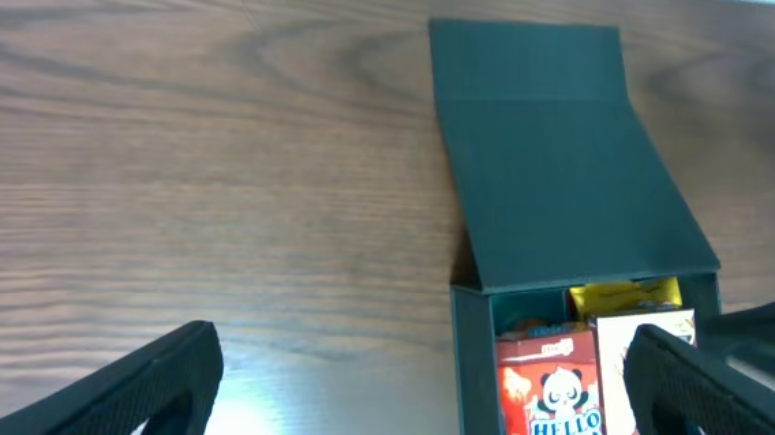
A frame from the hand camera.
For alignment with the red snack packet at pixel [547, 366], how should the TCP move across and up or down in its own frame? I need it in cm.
To line the gripper up with the red snack packet at pixel [547, 366] in its own frame, it should move 8.7cm right and 16.5cm down.

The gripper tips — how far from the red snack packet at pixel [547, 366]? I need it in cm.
Measured from the fingertips, the red snack packet at pixel [547, 366] is 23.5cm away.

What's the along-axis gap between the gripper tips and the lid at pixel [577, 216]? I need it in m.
The axial distance from the jaws to the lid at pixel [577, 216] is 0.235m.

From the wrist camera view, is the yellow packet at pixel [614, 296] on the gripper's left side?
No

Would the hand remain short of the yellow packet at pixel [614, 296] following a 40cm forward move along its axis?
No

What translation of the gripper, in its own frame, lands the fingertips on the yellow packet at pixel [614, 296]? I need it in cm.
The hand-frame displacement from the fingertips to the yellow packet at pixel [614, 296] is 15.5cm right, 15.8cm down and 20.7cm forward.

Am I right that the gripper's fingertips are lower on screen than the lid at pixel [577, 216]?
Yes.

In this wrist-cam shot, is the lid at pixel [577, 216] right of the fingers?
Yes

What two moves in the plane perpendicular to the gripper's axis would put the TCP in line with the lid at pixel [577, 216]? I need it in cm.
The sideways and vertical offset from the gripper's axis to the lid at pixel [577, 216] is 12.6cm right and 10.1cm down.

